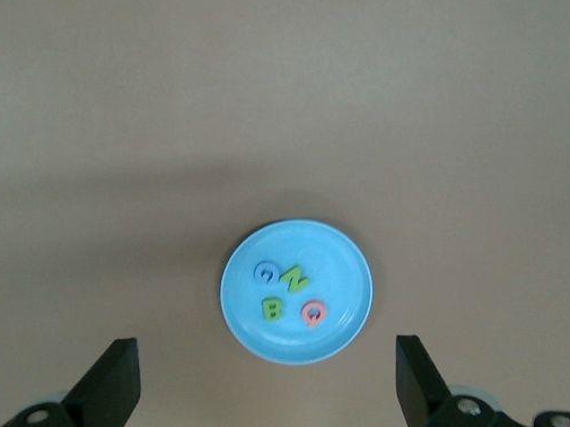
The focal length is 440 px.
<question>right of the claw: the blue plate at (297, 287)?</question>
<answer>Yes.</answer>
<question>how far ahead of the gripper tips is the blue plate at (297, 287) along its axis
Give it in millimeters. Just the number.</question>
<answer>403</answer>
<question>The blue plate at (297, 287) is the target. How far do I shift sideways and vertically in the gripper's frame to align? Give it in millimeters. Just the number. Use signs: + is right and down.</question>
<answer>17, 123</answer>
